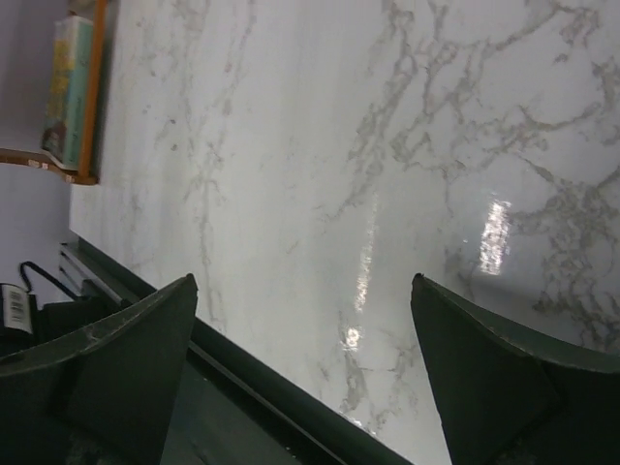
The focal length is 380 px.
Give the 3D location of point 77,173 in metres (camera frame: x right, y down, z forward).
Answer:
(-0.319, -0.082, 0.520)

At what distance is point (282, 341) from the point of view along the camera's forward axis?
23.1cm

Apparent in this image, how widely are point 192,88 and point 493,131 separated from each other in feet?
0.872

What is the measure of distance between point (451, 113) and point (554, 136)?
0.040 metres

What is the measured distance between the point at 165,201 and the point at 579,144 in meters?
0.331

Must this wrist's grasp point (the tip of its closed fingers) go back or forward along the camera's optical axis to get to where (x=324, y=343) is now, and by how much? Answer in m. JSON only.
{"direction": "forward", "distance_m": 0.056}

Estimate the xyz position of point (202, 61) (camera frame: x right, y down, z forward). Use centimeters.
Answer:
(-8.8, -14.4, 31.4)

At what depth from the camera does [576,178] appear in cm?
12.3

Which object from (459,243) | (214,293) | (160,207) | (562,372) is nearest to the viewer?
(562,372)

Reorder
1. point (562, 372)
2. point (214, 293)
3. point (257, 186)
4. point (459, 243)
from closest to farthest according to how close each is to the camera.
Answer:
point (562, 372) → point (459, 243) → point (257, 186) → point (214, 293)

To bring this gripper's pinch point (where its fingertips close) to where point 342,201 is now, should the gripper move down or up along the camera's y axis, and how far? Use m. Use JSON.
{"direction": "up", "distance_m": 0.037}

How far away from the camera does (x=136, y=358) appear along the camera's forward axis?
0.096 meters

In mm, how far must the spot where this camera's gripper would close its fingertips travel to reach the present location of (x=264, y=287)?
101

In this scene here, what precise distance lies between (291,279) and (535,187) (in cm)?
13.8

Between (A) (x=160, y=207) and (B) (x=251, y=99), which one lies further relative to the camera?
(A) (x=160, y=207)

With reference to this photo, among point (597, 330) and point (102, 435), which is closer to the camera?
point (102, 435)

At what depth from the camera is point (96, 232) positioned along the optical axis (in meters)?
0.538

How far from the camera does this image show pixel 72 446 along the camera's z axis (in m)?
0.071

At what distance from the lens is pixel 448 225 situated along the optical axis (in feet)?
0.510

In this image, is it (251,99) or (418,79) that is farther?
(251,99)

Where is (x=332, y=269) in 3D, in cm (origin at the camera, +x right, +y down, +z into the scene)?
(1.3, 2.0, 20.2)

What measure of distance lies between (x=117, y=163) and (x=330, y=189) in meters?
0.373

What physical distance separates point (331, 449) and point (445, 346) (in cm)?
12.3

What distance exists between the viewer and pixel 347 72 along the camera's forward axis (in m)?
0.197

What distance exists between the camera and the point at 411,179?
0.169 m

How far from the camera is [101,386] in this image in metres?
0.080

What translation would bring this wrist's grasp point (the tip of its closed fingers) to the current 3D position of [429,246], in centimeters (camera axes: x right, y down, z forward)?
(5.4, -1.5, 1.2)
